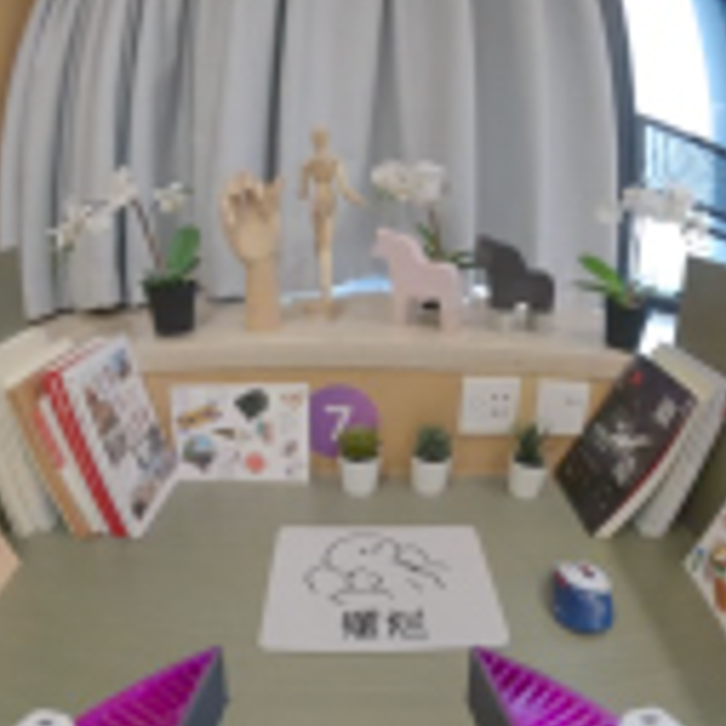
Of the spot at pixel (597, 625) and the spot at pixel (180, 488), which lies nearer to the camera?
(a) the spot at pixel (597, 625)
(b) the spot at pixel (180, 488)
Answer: (a)
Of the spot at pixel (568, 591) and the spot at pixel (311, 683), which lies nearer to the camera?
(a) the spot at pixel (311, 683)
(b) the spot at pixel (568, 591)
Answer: (a)
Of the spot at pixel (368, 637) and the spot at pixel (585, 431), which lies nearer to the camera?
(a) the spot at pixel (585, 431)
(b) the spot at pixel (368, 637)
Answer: (b)
